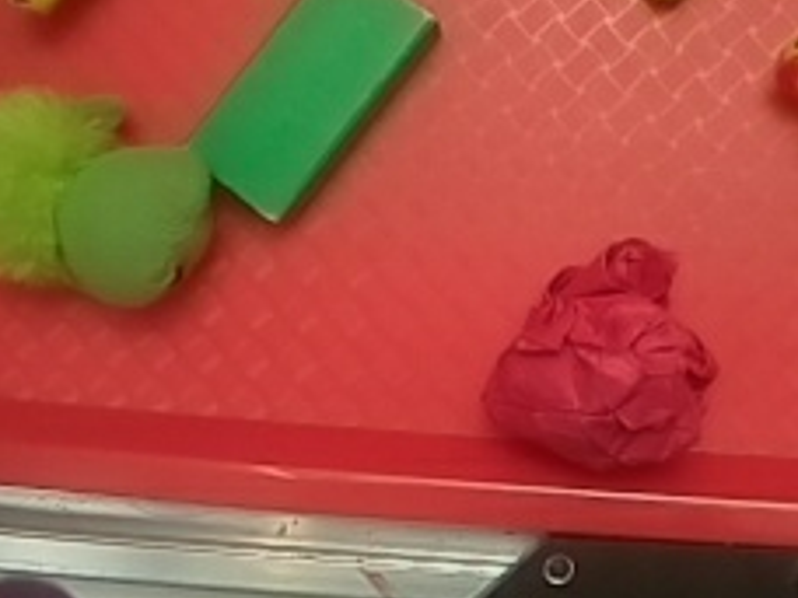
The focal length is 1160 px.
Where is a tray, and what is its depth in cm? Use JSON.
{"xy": [516, 498], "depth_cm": 26.8}
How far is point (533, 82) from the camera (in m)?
0.28
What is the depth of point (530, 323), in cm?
25.9
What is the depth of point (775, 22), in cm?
28.6
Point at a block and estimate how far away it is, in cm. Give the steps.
Location: (323, 85)
Edge pixels: (259, 47), (361, 126)
Apparent span = √((361 − 259)² + (126 − 47)²) = 129 px
True span ≈ 3.1 cm
Distance = focal length × true span ÷ apparent span = 1160 × 3.1 ÷ 129 = 27.9 cm
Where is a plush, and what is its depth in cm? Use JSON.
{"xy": [71, 194], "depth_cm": 26.0}
